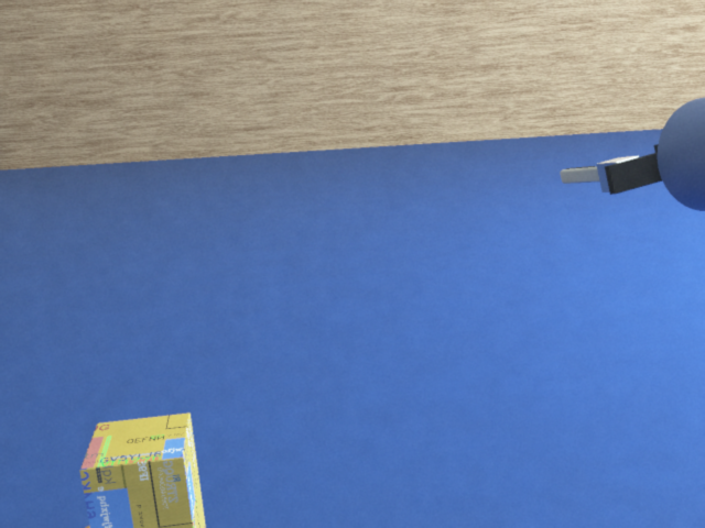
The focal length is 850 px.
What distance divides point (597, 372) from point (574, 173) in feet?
2.155

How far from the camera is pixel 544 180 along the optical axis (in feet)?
7.710

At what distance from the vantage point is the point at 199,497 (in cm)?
65.9

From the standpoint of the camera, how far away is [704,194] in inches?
17.67

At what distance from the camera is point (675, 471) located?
0.899 meters

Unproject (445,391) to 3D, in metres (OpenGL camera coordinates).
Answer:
(0.122, -0.167, -1.122)

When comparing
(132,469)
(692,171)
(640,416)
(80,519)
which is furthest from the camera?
(640,416)

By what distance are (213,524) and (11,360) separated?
623 millimetres

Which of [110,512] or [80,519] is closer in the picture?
[110,512]

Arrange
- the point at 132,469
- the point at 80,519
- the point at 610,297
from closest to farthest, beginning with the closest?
the point at 132,469 → the point at 80,519 → the point at 610,297

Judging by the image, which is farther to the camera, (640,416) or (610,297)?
(610,297)

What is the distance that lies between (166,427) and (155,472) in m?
0.050

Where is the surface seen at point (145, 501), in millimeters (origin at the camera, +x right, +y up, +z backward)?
(-143, -164, -589)

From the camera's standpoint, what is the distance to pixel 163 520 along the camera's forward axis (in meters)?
0.595

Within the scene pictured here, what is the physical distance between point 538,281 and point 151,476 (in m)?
1.062

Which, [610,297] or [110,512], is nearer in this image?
[110,512]

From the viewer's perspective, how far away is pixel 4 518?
0.899 meters

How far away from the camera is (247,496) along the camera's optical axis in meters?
0.908

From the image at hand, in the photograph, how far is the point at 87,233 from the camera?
211.9cm

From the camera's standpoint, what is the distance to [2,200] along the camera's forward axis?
2615 millimetres

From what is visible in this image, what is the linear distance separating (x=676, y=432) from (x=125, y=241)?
140.4 cm

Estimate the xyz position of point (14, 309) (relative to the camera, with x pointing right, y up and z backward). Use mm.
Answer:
(-624, -84, -1577)

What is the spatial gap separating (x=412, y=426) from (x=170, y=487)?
1.609 ft
